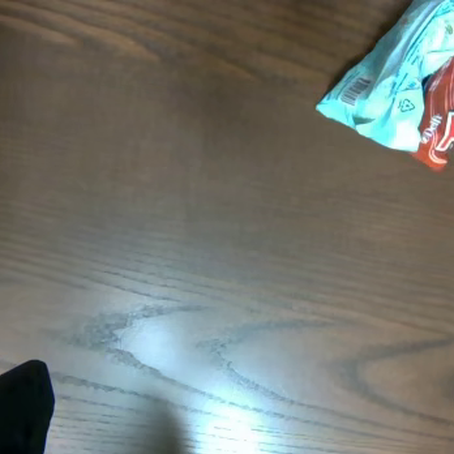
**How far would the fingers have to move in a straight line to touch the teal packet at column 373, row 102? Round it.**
25 centimetres

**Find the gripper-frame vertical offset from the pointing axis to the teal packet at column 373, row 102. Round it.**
up 3 centimetres

